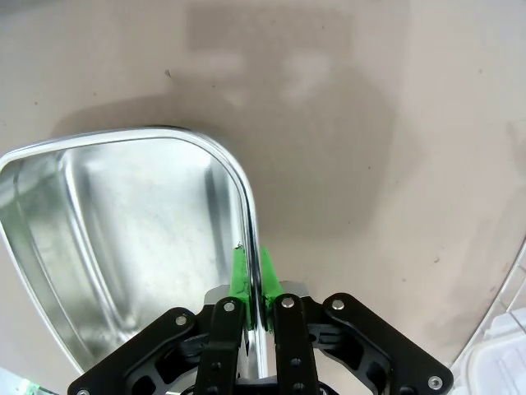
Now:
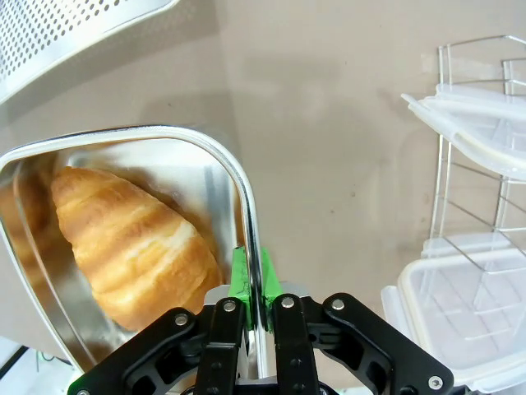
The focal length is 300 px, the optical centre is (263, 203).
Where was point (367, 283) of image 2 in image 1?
hidden
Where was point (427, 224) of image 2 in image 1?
[494, 293]
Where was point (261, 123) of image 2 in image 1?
[339, 137]
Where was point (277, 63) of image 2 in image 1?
[386, 38]
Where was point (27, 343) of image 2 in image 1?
out of view
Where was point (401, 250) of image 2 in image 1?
[459, 320]
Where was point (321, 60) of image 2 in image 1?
[451, 55]
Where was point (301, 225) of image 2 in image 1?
[357, 294]
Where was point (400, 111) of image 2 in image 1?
[519, 157]
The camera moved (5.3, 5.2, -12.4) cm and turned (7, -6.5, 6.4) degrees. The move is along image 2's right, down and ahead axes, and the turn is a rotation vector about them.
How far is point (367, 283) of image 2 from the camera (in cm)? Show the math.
Match in image 1: hidden, so can't triangulate
Estimated depth ≈ 30.9 cm
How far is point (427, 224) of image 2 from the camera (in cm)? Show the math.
Match in image 1: (494, 293)
Lens distortion: too large to triangulate
Estimated depth ≈ 28.2 cm
